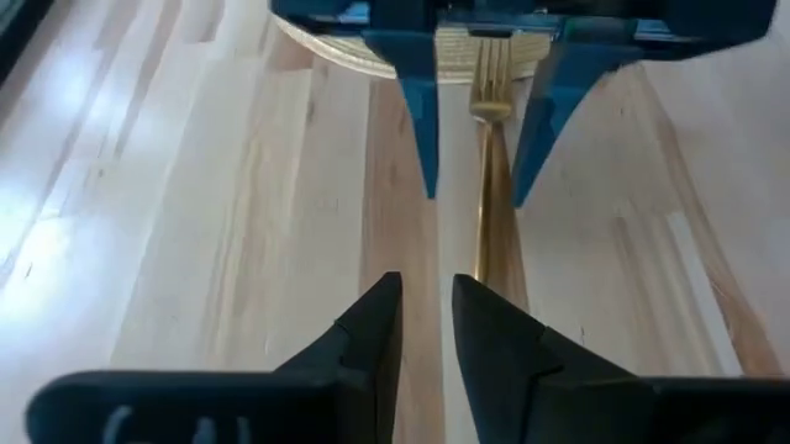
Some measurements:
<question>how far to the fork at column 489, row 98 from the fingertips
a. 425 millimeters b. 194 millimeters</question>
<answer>b. 194 millimeters</answer>
